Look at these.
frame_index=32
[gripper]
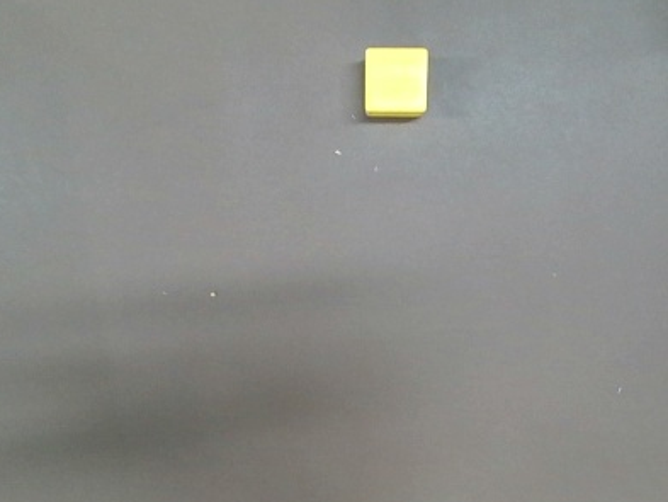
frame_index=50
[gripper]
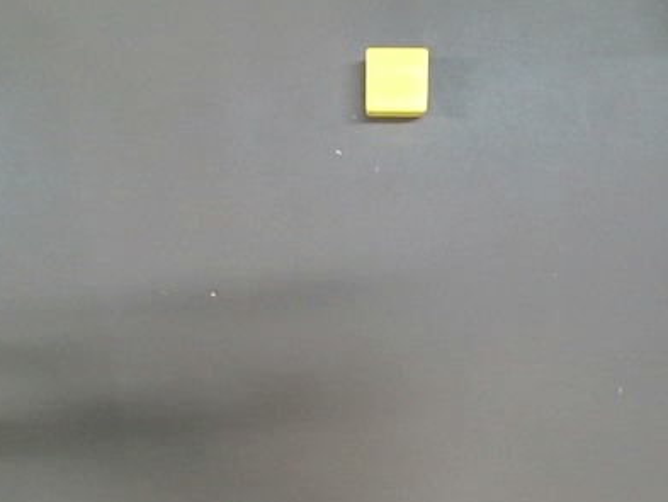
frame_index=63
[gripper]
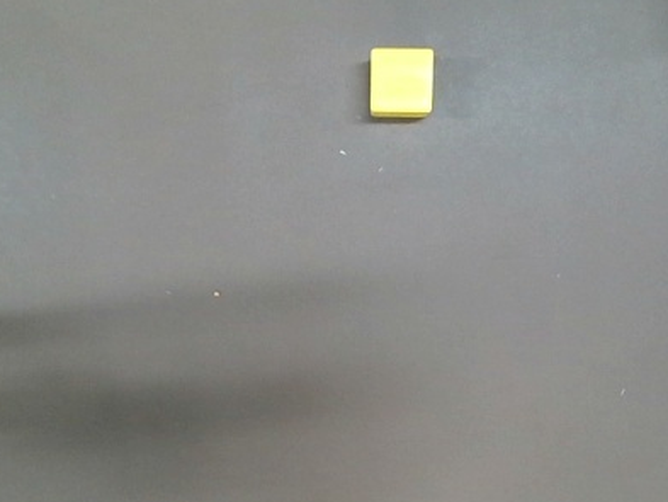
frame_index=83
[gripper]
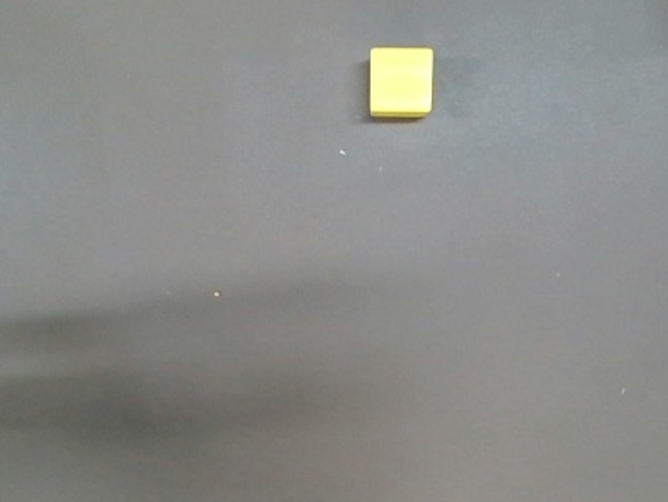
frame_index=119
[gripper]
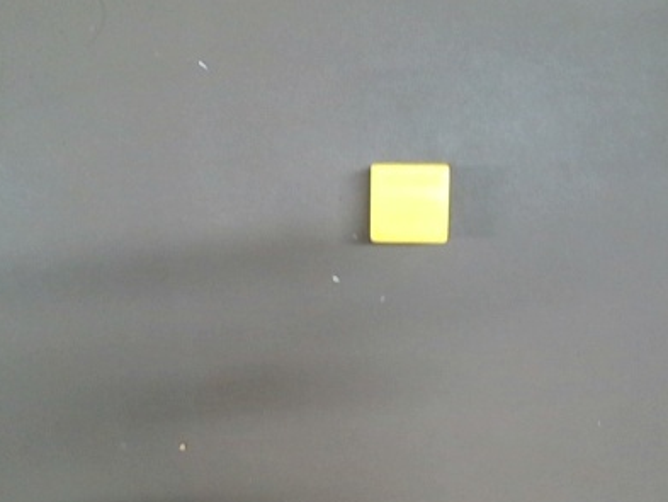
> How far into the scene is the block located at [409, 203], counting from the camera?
Around 41.8cm.
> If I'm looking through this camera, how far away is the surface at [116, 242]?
Its depth is about 47.9cm.
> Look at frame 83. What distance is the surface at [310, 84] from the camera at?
Its depth is about 58.8cm.
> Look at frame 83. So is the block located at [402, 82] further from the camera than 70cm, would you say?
no
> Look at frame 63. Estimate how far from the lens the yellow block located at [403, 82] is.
Close to 53.8cm.
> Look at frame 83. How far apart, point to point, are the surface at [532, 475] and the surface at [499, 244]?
Close to 22.7cm.
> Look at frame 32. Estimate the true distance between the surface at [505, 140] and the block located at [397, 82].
Best guess: 11.5cm.
